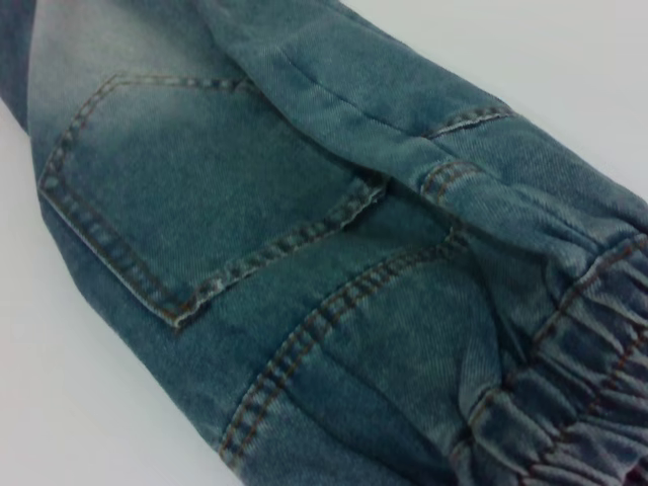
> what's the real distance point <630, 71> to point <623, 115>
Answer in a sentence.
My estimate is 2.9 centimeters.
> what's the real distance point <588, 102> to point <623, 84>
Answer in a sentence.
My estimate is 2.0 centimeters.
> what's the real distance point <574, 92> to point <36, 413>
Answer in a sentence.
My estimate is 28.4 centimeters.
> How far off is point <623, 115> from whoever took this picture? Tell me briefly.
Somewhere near 29.1 centimeters.
> Which is closer to where the photo was taken from, point <630, 71> or point <33, 401>? Tell me briefly.
Looks like point <33, 401>.
> Find the distance between point <588, 102> and the camera. Tell me briefly.
29.8 centimeters, roughly.
